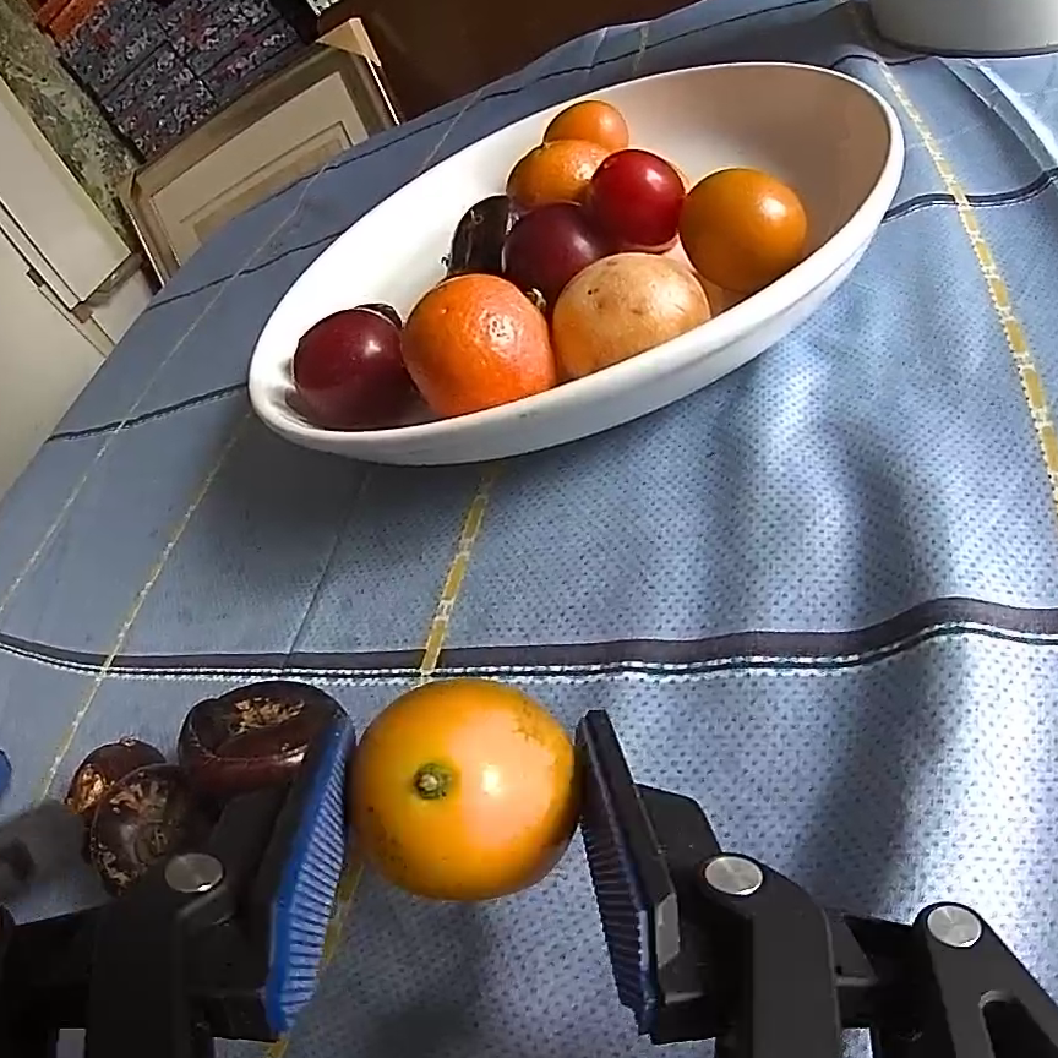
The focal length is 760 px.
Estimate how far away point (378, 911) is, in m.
0.150
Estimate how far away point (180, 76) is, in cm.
125.5
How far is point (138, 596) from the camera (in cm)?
29.6
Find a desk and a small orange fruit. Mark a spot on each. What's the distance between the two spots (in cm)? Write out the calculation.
Desk: at (892, 492), depth: about 15.1 cm
Small orange fruit: at (465, 789), depth: about 9.7 cm
Gap in the image plane: about 10.5 cm
Depth gap = 15.1 - 9.7 = 5.4 cm
Straight-line distance = sqrt(gap in the image plane^2 + depth gap^2) = sqrt(10.5^2 + 5.4^2) = 11.8 cm
